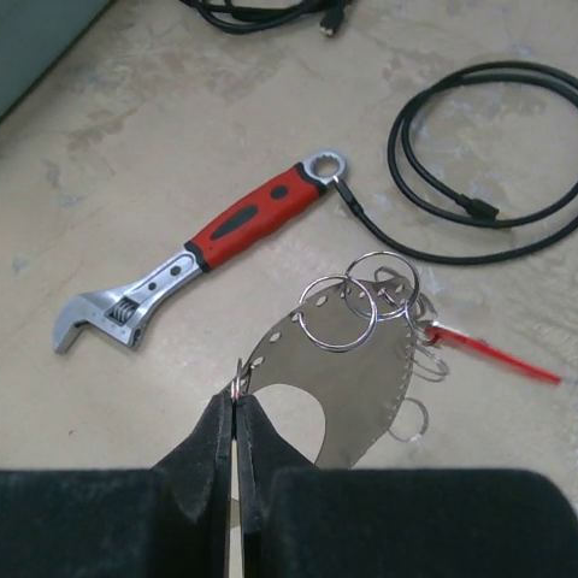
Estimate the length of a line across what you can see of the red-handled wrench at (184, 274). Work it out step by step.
Actual size ≈ 23.0 cm
Endpoints: (57, 351), (324, 191)
Size in pixels = √((324 − 57)² + (351 − 191)²) = 311 px
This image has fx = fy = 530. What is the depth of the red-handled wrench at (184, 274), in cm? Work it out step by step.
Depth = focal length × actual size / size in pixels = 530 × 23.0 / 311 = 39.2 cm
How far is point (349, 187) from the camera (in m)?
0.39
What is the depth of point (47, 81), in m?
0.54
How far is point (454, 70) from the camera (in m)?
0.41
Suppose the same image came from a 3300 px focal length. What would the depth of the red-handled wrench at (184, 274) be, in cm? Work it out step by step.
Depth = focal length × actual size / size in pixels = 3300 × 23.0 / 311 = 244.1 cm
